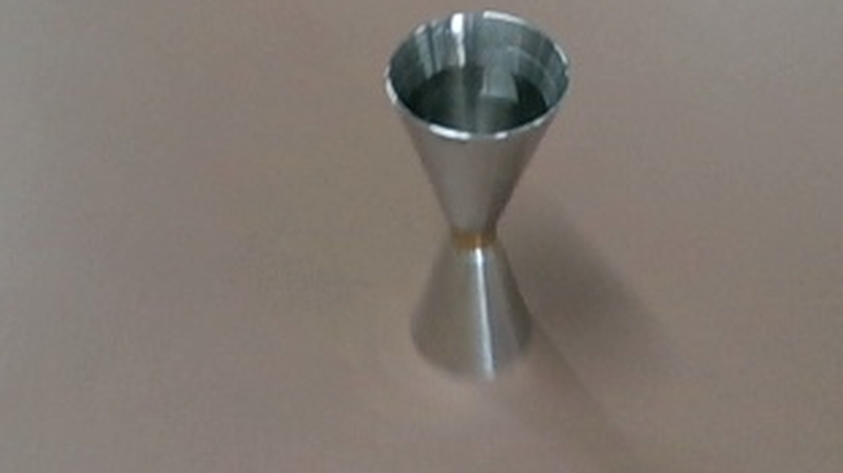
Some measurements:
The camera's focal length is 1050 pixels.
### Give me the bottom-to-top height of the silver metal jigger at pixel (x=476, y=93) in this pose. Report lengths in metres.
about 0.105 m

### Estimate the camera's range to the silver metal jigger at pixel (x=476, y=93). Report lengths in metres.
about 0.300 m

